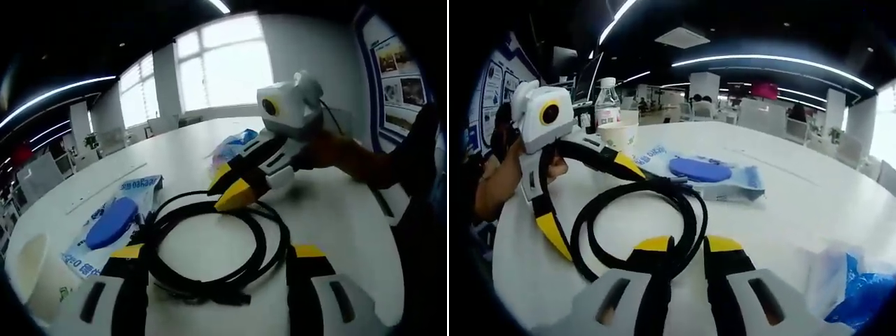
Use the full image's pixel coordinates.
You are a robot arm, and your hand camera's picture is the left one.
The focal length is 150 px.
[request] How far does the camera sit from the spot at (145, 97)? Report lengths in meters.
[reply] Depth: 2.934 meters.
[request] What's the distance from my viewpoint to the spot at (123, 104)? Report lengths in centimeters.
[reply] I'd estimate 338.2 centimeters.
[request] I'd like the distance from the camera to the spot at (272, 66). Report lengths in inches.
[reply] About 64.2 inches.
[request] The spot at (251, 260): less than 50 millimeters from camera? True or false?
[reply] False
